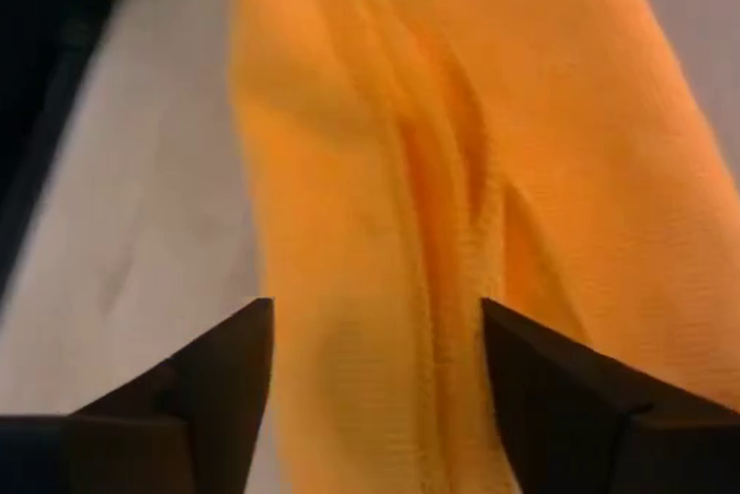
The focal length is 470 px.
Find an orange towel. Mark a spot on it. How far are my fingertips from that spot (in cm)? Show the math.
Where the fingertips would meet: pixel (379, 315), depth ≈ 10.9 cm
Orange towel: pixel (456, 220), depth ≈ 13.0 cm
Ahead = object depth − fingertip depth = 13.0 − 10.9 = 2.1 cm
Right of the fingertips ≈ 2.3 cm
Down from the fingertips ≈ -2.3 cm
Total distance = √(ahead² + right² + down²) = √(2.1² + 2.3² + (-2.3)²) = 3.9 cm
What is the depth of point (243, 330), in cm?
8.6
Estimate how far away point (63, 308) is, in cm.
19.0
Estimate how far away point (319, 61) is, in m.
0.157
